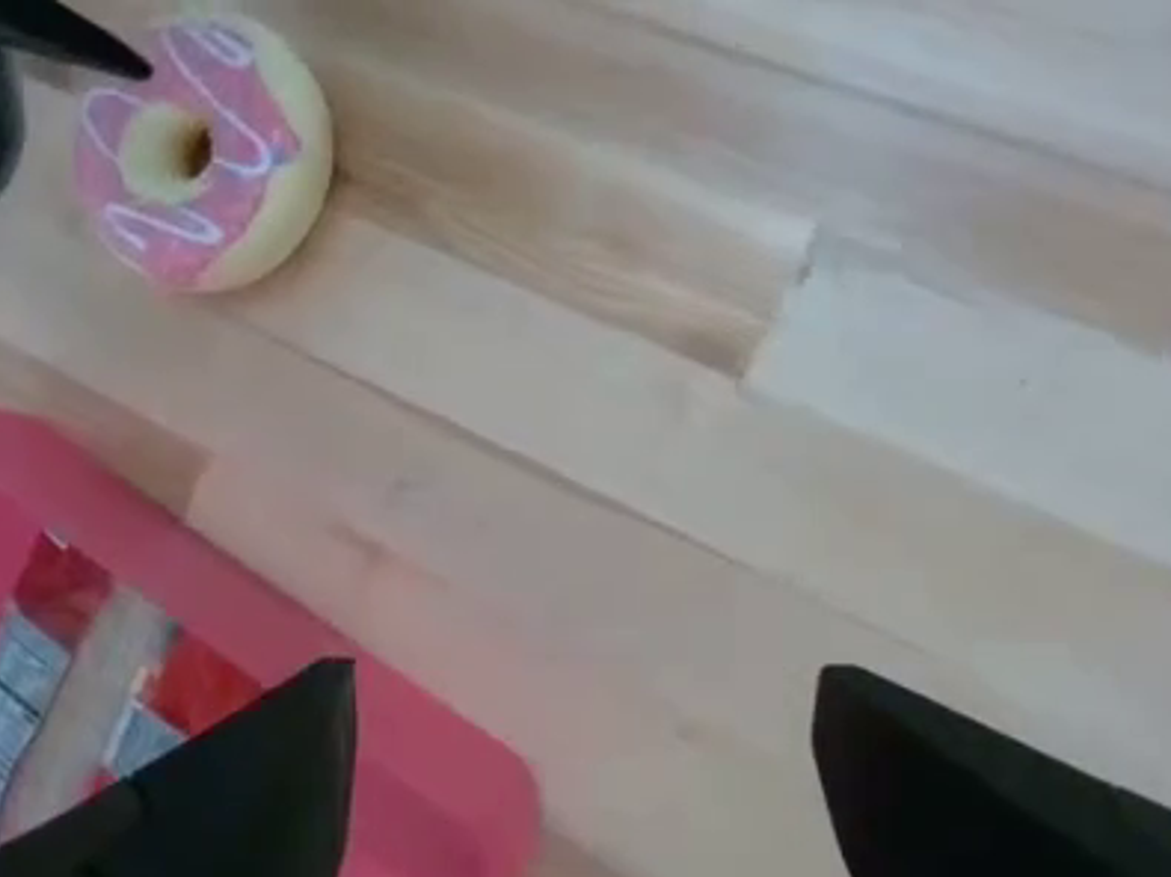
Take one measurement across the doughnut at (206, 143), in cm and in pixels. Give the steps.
Physical size ≈ 8.0 cm
Edges: (111, 251), (300, 62)
Apparent size = √((300 − 111)² + (251 − 62)²) = 267 px
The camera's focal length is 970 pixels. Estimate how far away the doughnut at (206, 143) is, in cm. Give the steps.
Depth = focal length × physical size / apparent size = 970 × 8.0 / 267 = 29.1 cm
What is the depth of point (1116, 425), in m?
0.23
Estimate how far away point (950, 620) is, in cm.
24.6
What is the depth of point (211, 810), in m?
0.07
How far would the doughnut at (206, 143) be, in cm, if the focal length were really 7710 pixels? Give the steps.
Depth = focal length × physical size / apparent size = 7710 × 8.0 / 267 = 231.0 cm
